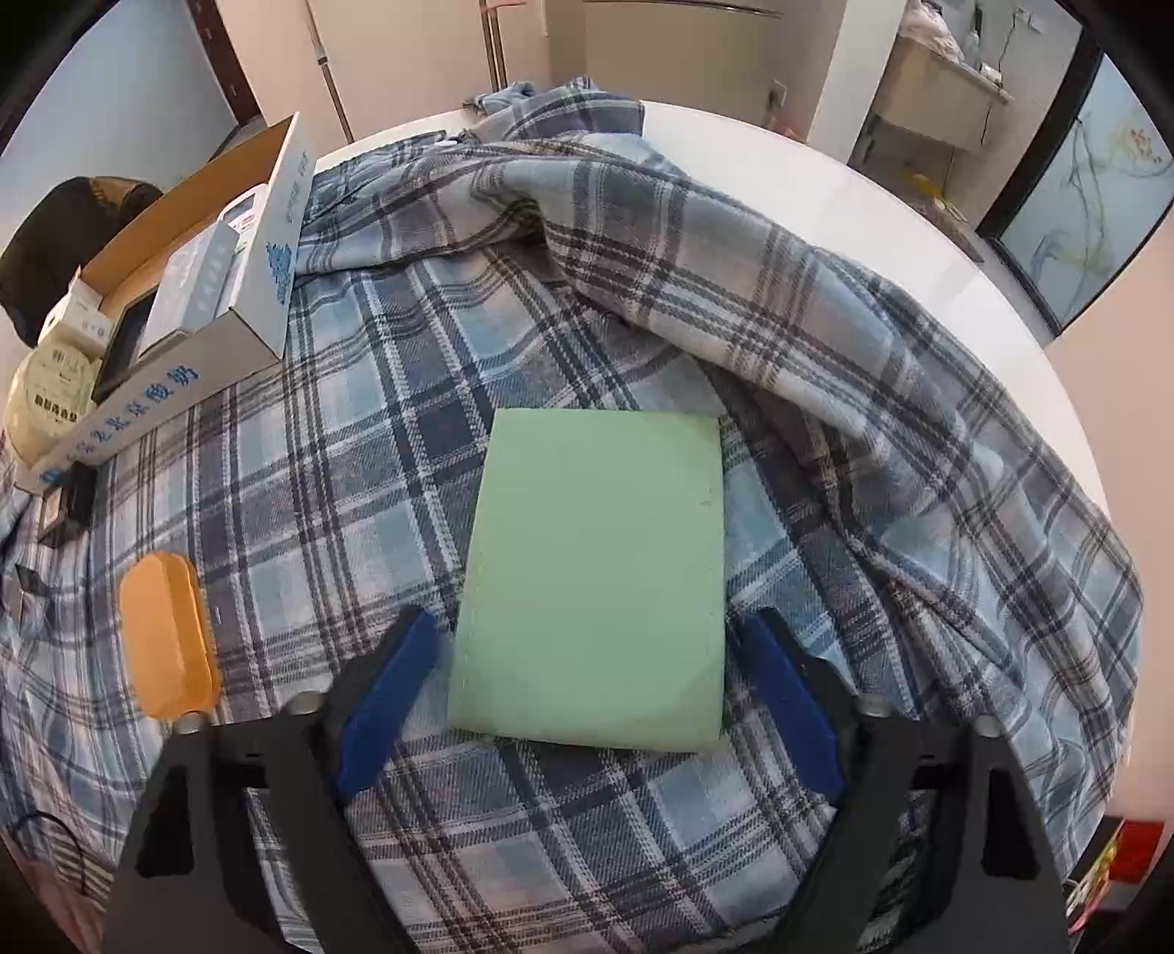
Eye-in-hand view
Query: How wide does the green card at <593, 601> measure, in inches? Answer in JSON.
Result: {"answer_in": 2.7}
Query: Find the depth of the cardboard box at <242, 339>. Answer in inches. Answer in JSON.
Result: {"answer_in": 5.1}
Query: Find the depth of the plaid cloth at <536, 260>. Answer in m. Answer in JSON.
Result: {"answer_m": 0.157}
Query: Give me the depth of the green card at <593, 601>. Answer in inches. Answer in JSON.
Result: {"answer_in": 4.5}
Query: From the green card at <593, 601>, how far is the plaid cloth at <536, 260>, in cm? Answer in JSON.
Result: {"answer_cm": 12.7}
